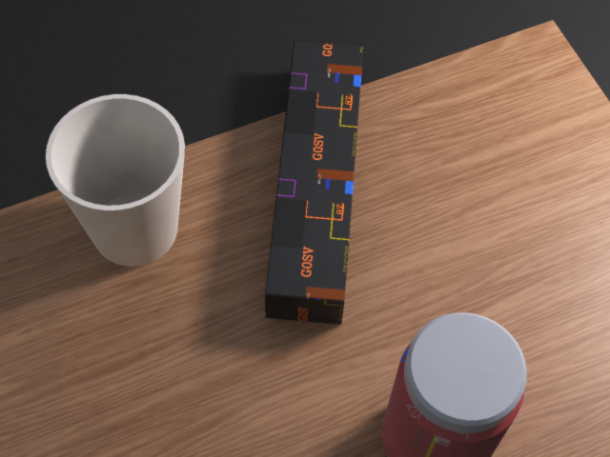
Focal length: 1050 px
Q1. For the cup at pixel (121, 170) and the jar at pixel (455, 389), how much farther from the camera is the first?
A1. ~0.156 m

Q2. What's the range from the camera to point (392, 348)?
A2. ~0.628 m

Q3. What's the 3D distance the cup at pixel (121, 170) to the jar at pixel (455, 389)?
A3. ~0.266 m

